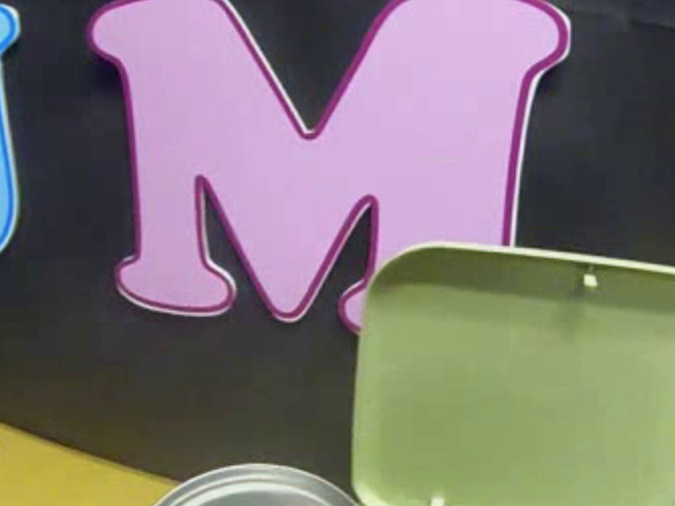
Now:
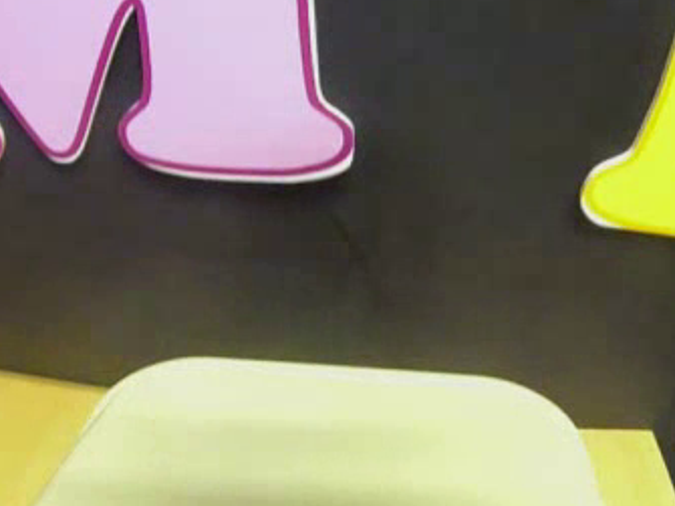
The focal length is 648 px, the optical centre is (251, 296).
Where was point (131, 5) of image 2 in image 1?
[368, 202]
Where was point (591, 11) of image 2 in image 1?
out of view
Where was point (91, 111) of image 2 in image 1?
[318, 285]
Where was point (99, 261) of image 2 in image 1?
[295, 400]
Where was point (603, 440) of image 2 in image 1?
out of view
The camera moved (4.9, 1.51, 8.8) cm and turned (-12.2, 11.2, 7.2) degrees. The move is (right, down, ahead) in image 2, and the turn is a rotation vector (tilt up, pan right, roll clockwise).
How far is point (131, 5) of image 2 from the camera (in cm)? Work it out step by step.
Match in image 1: (368, 202)
Lens distortion: too large to triangulate
Depth by eye: about 33.1 cm
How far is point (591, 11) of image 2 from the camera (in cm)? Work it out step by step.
Match in image 1: out of view, so can't triangulate
Depth by eye: about 28.6 cm
